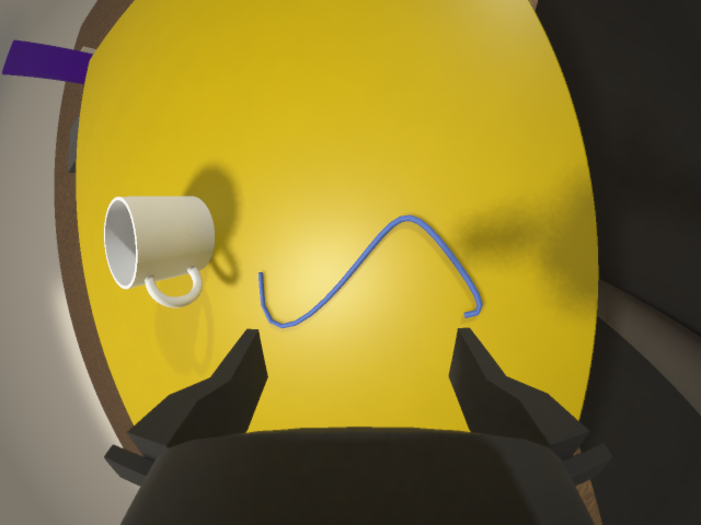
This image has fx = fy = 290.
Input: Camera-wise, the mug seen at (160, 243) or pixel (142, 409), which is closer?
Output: The mug seen at (160, 243)
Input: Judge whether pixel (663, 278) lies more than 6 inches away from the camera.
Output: Yes
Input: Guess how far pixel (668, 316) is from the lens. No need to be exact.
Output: Approximately 29 centimetres
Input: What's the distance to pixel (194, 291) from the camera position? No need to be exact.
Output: Approximately 25 centimetres
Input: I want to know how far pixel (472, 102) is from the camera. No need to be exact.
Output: Approximately 17 centimetres
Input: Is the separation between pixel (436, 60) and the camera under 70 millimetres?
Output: No
